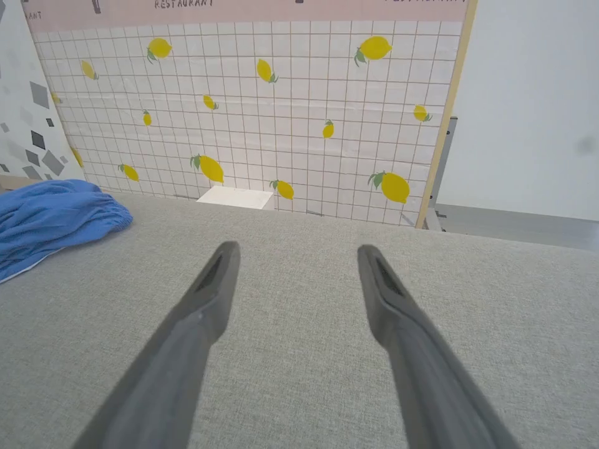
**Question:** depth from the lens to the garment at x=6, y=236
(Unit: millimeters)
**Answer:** around 312 mm

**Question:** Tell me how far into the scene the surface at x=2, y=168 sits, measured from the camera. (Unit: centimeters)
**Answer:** around 127.5 cm

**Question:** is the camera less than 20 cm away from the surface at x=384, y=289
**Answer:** yes

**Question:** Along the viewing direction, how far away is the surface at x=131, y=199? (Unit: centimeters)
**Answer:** around 50.2 cm

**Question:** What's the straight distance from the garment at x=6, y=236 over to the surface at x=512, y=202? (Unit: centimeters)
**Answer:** around 123.0 cm

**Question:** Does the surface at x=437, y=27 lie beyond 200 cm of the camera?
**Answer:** no

